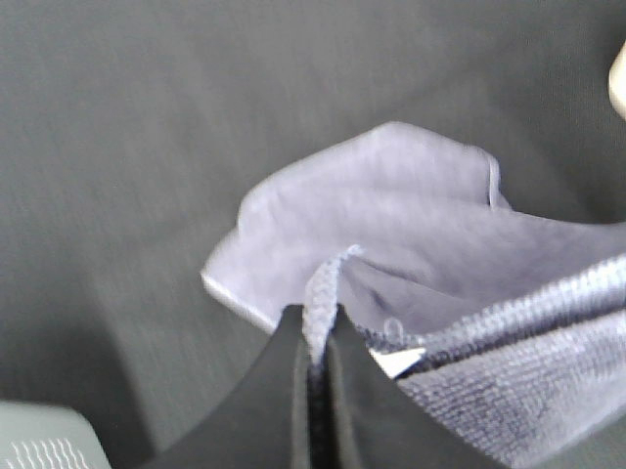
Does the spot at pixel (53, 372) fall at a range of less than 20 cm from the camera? no
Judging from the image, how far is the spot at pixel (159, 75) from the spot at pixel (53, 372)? My estimate is 30.3 cm.
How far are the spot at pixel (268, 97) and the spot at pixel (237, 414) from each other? I get 44.7 cm.
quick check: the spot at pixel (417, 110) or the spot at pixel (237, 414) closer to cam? Pretty sure it's the spot at pixel (237, 414).
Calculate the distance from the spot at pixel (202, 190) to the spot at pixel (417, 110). About 22.2 cm apart.
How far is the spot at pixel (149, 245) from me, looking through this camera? Roughly 44.6 cm.
